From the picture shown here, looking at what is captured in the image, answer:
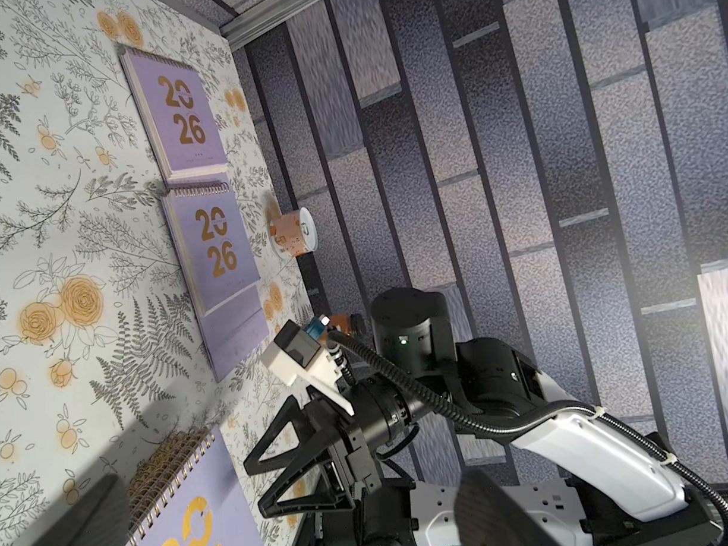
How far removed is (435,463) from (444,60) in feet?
2.448

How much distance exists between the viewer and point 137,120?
0.408 m

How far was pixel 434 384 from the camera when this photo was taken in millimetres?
388

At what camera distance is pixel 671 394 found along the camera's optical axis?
0.801m

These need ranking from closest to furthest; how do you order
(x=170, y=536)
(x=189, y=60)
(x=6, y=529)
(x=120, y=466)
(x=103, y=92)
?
(x=6, y=529) < (x=170, y=536) < (x=120, y=466) < (x=103, y=92) < (x=189, y=60)

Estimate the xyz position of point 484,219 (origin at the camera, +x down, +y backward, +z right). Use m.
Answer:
(-0.092, -0.775, 0.208)

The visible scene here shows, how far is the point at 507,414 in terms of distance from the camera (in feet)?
1.243

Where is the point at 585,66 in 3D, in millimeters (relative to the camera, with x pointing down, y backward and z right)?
(-307, -703, 340)

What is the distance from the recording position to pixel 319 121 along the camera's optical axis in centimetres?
77.9

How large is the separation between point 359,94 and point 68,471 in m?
0.704

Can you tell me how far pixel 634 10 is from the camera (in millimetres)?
679

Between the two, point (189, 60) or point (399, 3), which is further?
point (399, 3)

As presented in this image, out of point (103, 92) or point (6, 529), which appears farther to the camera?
point (103, 92)

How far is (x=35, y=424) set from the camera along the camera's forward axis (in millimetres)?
238

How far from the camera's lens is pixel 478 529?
9.2cm

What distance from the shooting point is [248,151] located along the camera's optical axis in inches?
26.82

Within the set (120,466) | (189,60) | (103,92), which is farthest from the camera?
(189,60)

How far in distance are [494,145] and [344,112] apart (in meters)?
0.272

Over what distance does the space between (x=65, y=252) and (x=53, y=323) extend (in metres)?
0.056

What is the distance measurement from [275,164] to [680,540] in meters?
0.751

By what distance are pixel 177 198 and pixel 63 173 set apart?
0.130 metres

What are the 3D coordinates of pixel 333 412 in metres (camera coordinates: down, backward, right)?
(0.117, -0.365, -0.030)
